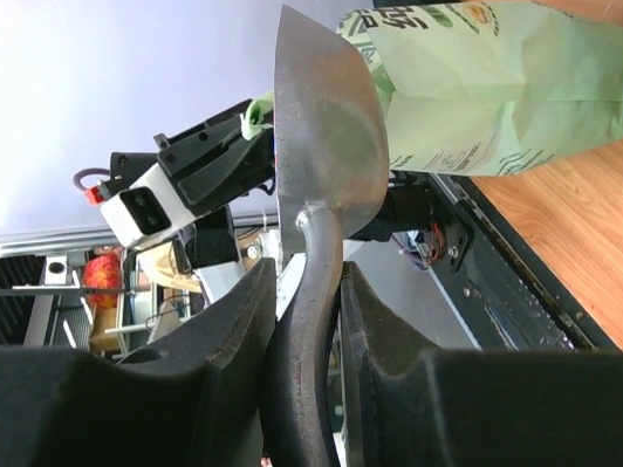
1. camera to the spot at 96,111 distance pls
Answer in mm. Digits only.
741
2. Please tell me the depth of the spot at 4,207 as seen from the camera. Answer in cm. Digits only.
82.0
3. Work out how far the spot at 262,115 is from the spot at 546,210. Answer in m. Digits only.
0.276
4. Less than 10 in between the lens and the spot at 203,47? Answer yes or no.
No
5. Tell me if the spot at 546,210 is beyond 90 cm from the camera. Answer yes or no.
No
